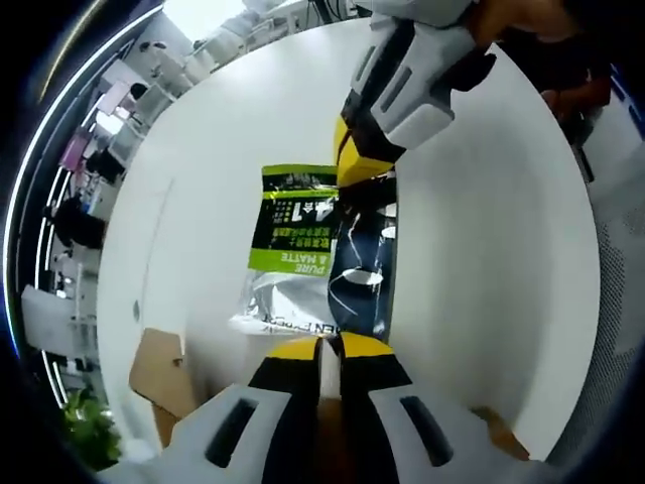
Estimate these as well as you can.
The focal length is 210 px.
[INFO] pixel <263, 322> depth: 15 centimeters
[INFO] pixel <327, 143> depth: 18 centimeters
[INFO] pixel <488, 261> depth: 11 centimeters
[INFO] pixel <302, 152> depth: 19 centimeters
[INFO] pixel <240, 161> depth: 22 centimeters
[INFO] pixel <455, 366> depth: 10 centimeters
